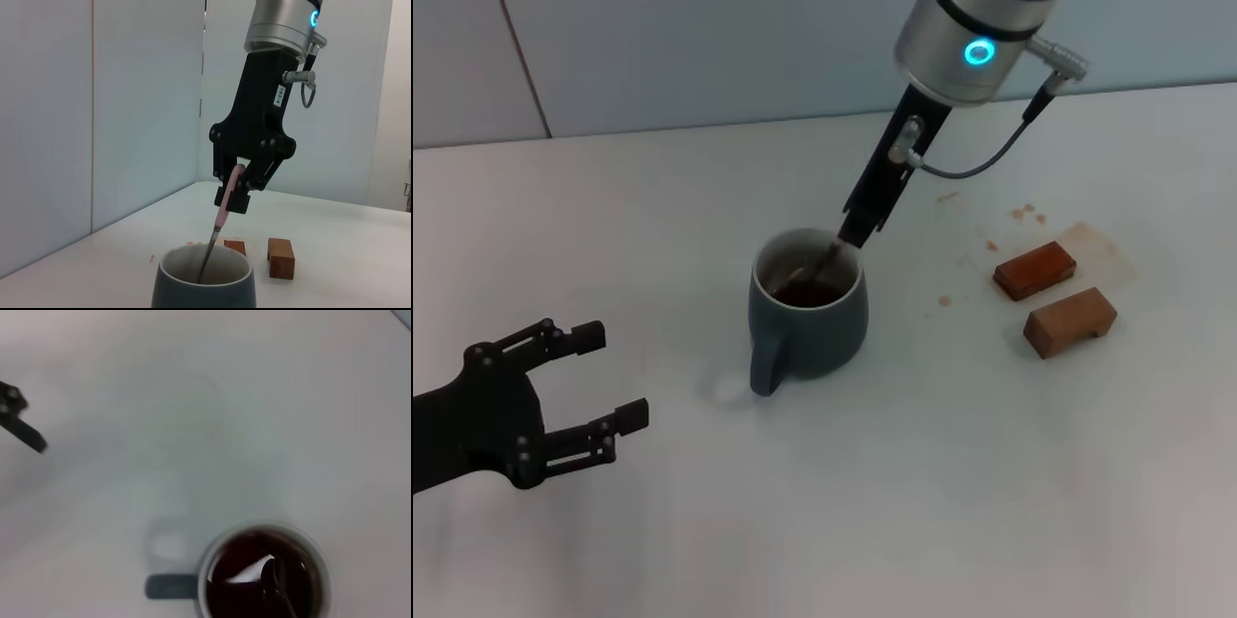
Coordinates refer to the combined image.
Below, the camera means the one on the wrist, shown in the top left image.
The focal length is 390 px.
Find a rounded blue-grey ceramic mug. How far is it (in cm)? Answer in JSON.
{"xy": [204, 286], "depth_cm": 29.4}
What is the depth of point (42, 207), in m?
0.52
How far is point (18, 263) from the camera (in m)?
0.49
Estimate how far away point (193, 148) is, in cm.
97.0
